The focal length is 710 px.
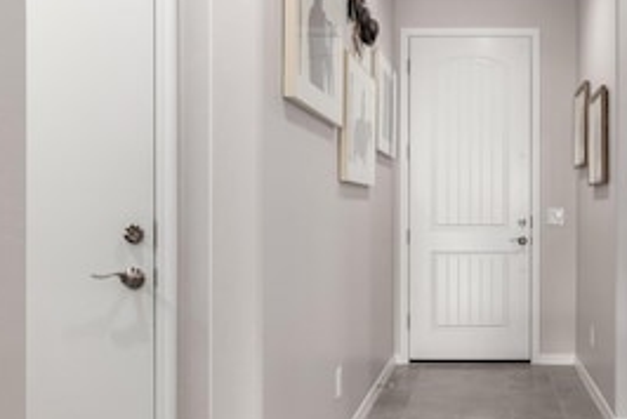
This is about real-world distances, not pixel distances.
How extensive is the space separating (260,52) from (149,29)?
1.22 feet

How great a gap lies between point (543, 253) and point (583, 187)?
65 centimetres

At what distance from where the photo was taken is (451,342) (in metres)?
4.95

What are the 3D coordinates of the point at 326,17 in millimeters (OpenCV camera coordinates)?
(69, -741, 2801)

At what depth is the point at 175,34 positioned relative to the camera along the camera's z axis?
7.42 feet

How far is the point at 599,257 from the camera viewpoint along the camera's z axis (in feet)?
12.0

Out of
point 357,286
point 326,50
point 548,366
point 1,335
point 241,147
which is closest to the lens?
point 1,335

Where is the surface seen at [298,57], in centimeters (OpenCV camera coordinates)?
(-3, -49, 236)

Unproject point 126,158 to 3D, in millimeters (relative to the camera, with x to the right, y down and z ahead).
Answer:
(-527, -149, 2287)

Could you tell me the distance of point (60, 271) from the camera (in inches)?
92.0

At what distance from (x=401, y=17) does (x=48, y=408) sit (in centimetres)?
361

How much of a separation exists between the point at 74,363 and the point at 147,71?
0.90 m

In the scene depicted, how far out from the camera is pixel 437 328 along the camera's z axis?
4974 millimetres

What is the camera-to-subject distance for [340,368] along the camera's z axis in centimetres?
318

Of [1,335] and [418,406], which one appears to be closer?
[1,335]

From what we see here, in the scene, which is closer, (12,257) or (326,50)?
(12,257)

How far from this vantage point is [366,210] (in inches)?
153

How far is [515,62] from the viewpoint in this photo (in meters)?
4.84

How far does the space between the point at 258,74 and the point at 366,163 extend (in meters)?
1.59

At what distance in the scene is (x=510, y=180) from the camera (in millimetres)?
4839

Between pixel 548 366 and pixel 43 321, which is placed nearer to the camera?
pixel 43 321

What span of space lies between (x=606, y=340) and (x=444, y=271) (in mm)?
1662

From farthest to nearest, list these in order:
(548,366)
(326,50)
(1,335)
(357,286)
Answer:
(548,366) → (357,286) → (326,50) → (1,335)
